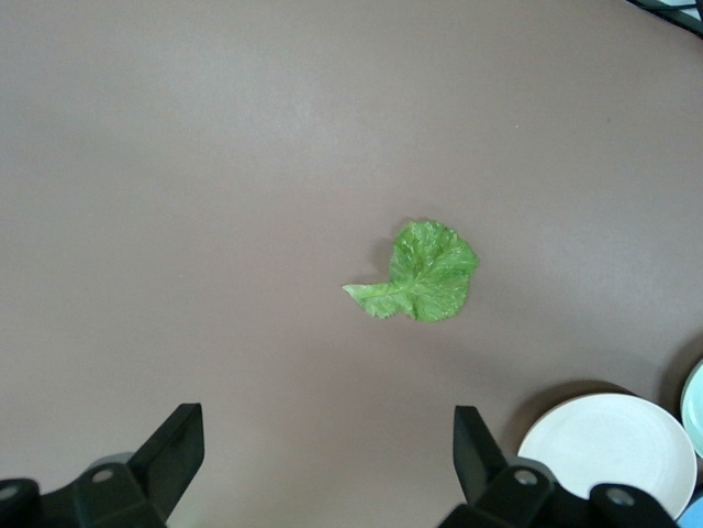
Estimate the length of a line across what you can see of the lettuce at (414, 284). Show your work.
True span ≈ 14.7 cm
Endpoints: (381, 318), (462, 237)
Apparent span = √((462 − 381)² + (318 − 237)²) = 115 px
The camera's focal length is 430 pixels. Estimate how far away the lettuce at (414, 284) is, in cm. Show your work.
Distance = focal length × true span ÷ apparent span = 430 × 14.7 ÷ 115 = 55.0 cm
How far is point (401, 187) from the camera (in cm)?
53.4
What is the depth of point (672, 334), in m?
0.539
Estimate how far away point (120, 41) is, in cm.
52.9
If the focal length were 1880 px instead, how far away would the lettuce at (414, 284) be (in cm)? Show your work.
Distance = focal length × true span ÷ apparent span = 1880 × 14.7 ÷ 115 = 240.3 cm
